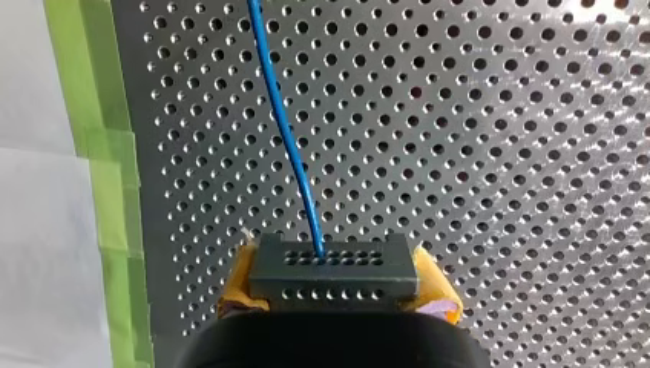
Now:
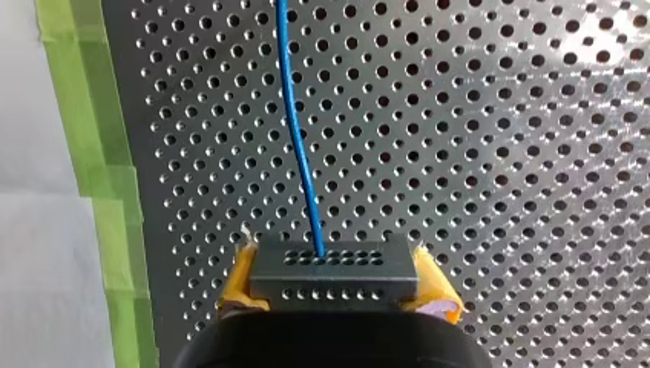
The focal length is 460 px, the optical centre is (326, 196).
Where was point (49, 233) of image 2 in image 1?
[45, 190]
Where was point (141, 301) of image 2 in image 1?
[135, 261]
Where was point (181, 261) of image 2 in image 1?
[176, 227]
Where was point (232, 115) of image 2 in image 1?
[234, 90]
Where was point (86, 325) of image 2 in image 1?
[80, 279]
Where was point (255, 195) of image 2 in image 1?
[252, 171]
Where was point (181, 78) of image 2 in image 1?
[185, 48]
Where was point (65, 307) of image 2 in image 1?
[59, 261]
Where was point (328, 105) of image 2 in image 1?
[333, 88]
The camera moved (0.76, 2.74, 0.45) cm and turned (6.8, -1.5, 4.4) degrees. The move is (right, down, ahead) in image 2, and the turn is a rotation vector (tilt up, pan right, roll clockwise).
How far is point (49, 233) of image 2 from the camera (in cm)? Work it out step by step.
In image 1: (45, 190)
Lens distortion: small
Corrected for the turn = (45, 190) rotated by (-6.8, 1.5, -4.4) degrees = (62, 265)
Shift in y = 265 - 233 = 32 px
Pixels from centre = 265 - 196 = 69 px
Depth = (focal length * move down - pixels from centre * move ahead) / shift = (460 * 2.74 - 69 * 0.45) / 32 = (1260.4 - 31.05) / 32 = 1229.35 / 32 = 38.4 cm
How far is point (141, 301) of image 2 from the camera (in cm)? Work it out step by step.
In image 1: (135, 261)
Lens distortion: small
Corrected for the turn = (135, 261) rotated by (-6.8, 1.5, -4.4) degrees = (152, 331)
Shift in y = 331 - 301 = 30 px
Pixels from centre = 331 - 196 = 135 px
Depth = (focal length * move down - pixels from centre * move ahead) / shift = (460 * 2.74 - 135 * 0.45) / 30 = (1260.4 - 60.75) / 30 = 1199.65 / 30 = 40.0 cm
